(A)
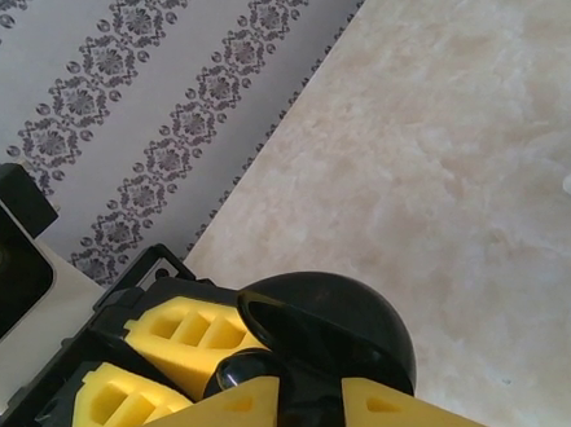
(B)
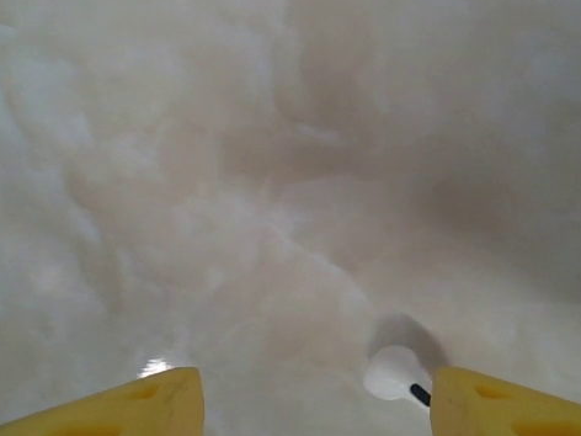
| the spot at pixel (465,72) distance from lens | 13 cm. |
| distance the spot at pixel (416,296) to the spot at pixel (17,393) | 15 cm. |
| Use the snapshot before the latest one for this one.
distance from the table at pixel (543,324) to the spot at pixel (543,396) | 5 cm. |
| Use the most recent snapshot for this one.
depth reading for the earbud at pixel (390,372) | 14 cm. |
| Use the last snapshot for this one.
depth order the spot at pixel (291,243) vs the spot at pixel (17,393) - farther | The spot at pixel (17,393). |
